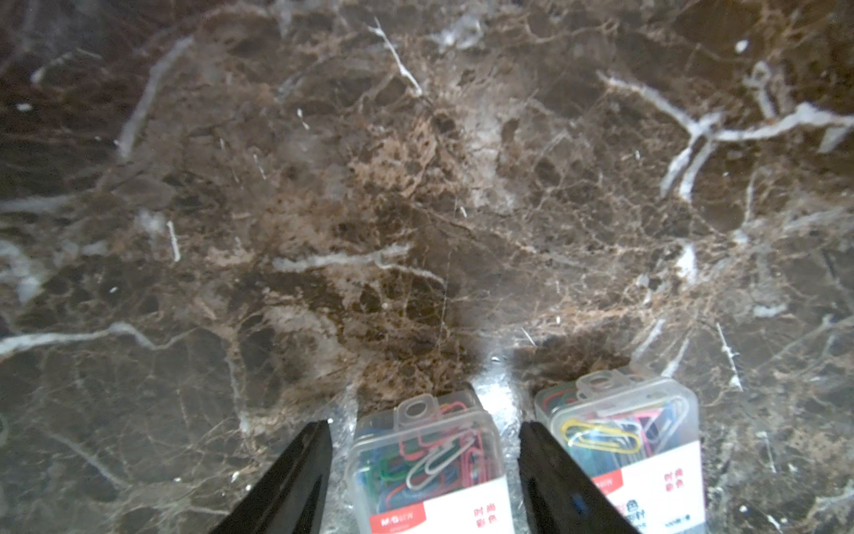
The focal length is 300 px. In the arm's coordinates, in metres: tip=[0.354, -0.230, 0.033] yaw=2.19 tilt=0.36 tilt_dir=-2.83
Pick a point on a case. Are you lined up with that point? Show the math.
Case: at (429, 466)
Where the gripper would land: (422, 426)
Error right in the image ≈ 0.003 m
Error up in the image ≈ -0.012 m
Image right, in the arm's axes = (cos(yaw), sin(yaw)) = (cos(2.19), sin(2.19)) = (-0.580, 0.814)
Image up, in the arm's axes = (-sin(yaw), cos(yaw)) = (-0.814, -0.580)
Move = error right × image right + error up × image up = 0.003 × (-0.580, 0.814) + (-0.012) × (-0.814, -0.580) = (0.008, 0.009) m
Goal = tip + move = (0.354, -0.230) + (0.008, 0.009) = (0.362, -0.221) m
Distance to move = √(0.008² + 0.009²) = 0.012 m
Lined up (within 0.02 m)? 0.012 < 0.02, so yes
